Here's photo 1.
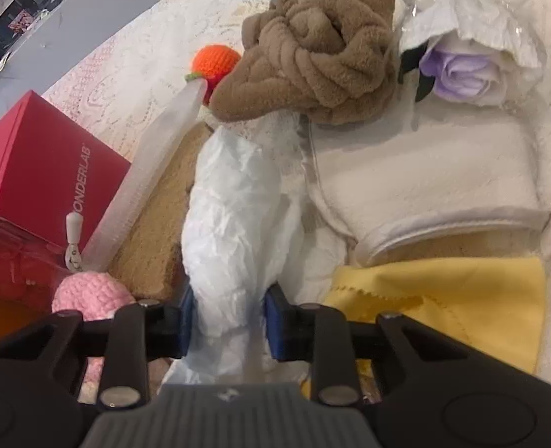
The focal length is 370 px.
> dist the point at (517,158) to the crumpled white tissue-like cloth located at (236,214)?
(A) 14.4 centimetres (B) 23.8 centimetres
A
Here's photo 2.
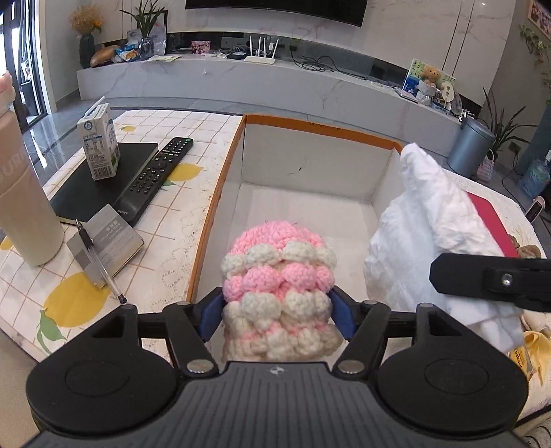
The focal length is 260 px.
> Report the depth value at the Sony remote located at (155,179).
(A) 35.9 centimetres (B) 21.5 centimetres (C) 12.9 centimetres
A
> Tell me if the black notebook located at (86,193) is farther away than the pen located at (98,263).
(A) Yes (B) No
A
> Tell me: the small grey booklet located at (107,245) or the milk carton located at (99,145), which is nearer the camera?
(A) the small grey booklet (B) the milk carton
A
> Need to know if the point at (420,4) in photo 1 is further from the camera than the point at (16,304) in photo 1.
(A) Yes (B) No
B
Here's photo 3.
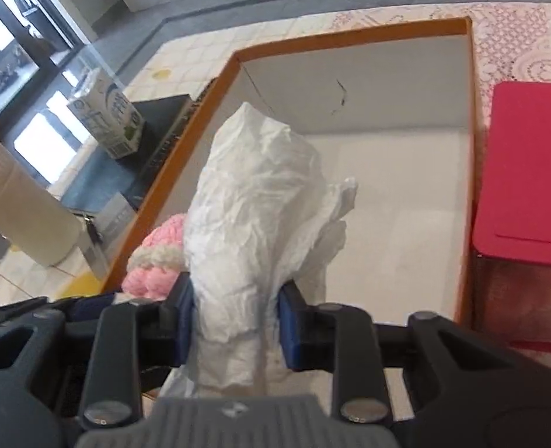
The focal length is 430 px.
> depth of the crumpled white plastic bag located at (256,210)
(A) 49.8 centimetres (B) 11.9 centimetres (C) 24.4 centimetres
B
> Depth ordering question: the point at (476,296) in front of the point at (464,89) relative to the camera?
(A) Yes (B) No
A
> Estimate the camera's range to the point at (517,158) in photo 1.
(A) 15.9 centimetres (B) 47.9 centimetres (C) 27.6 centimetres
A
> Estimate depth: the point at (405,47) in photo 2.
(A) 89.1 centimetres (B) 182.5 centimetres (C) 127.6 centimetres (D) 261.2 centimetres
C
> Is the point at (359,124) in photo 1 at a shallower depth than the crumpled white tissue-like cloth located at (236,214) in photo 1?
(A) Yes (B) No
B
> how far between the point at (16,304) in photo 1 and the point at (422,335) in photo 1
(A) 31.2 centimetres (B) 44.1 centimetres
A
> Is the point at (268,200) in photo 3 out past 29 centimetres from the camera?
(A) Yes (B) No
B
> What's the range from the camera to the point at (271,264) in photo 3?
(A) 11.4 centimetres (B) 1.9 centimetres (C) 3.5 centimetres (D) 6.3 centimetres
A
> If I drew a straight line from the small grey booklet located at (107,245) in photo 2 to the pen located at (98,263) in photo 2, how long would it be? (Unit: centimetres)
2.6 centimetres.
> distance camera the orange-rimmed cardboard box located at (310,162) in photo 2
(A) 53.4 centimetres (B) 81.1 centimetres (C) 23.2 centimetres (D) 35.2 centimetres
D
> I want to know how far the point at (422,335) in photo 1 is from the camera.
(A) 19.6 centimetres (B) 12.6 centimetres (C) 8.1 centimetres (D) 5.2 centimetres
C
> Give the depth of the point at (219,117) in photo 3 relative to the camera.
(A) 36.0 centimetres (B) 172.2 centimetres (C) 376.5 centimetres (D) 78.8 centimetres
A
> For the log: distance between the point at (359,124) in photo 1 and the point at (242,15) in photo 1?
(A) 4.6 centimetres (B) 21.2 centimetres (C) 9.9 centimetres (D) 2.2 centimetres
B
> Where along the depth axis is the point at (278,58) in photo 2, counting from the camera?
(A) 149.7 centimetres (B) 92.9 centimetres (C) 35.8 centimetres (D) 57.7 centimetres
A
